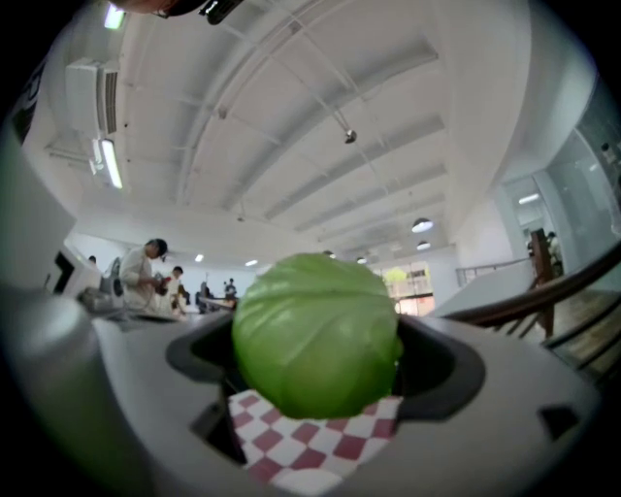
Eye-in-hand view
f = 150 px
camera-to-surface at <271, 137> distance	2.19m
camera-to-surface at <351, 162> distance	3.02m
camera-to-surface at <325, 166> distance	3.13m
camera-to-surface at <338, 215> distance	4.65m
